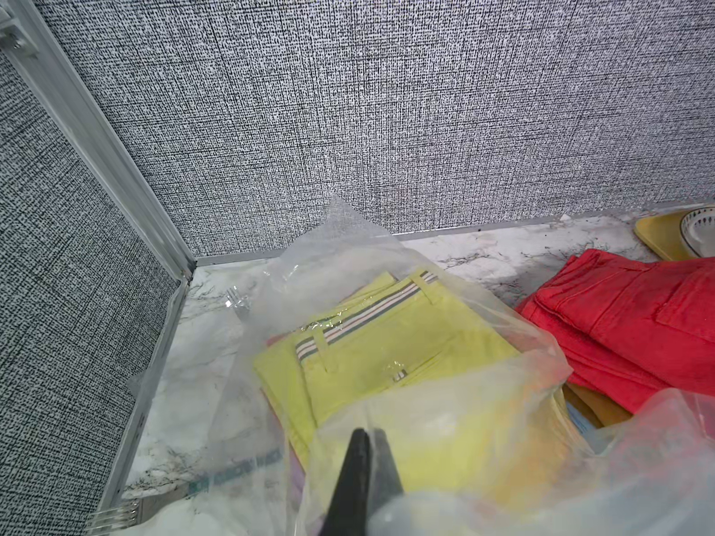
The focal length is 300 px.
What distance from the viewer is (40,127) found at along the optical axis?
0.38 metres

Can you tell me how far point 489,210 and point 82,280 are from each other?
705 millimetres

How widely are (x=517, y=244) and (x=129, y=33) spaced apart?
26.89 inches

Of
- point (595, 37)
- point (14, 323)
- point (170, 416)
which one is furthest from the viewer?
point (595, 37)

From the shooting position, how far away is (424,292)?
403mm

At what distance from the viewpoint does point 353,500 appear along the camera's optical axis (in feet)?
0.20

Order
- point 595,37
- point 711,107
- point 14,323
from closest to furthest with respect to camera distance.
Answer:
point 14,323 → point 595,37 → point 711,107

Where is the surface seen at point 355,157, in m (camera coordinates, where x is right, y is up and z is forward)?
(-0.002, 0.184, 0.533)

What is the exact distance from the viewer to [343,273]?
54.7cm

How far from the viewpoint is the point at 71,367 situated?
389 mm

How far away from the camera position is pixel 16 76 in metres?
0.36

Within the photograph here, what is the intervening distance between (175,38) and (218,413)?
18.75 inches

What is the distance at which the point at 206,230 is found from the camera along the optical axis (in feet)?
1.95

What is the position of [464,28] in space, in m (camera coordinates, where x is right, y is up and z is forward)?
(0.151, 0.317, 0.423)

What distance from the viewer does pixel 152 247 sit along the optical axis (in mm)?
554

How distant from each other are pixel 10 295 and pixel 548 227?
0.83 metres

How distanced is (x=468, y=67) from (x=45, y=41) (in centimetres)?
56.5

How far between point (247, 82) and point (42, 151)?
271 mm

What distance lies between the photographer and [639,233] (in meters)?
0.56

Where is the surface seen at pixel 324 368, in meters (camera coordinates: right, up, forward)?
(-0.037, -0.107, 0.338)

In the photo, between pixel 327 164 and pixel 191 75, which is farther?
pixel 327 164

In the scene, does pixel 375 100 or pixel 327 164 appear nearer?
pixel 375 100
